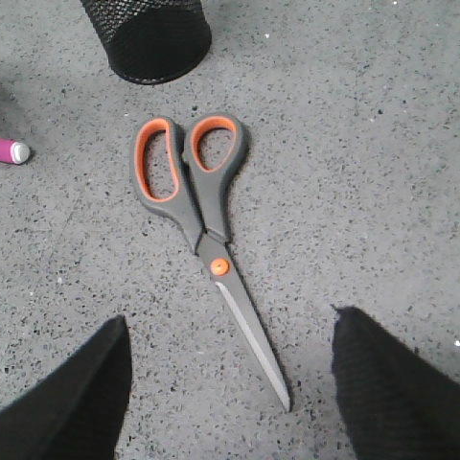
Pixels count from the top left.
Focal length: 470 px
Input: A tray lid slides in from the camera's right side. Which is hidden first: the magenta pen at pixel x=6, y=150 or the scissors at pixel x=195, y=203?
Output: the scissors
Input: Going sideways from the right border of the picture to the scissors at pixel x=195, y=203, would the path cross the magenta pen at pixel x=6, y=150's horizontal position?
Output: no
